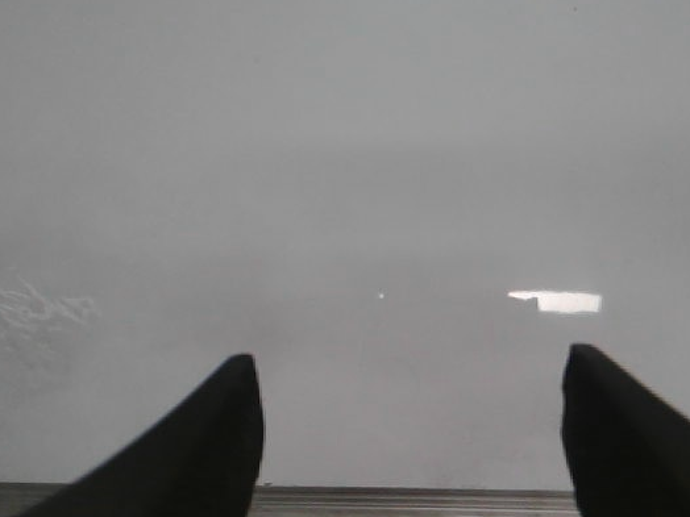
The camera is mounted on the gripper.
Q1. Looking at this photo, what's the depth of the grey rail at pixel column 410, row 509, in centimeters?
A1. 30.1

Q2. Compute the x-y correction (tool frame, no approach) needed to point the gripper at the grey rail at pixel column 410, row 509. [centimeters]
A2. 0.1 left, 16.0 down

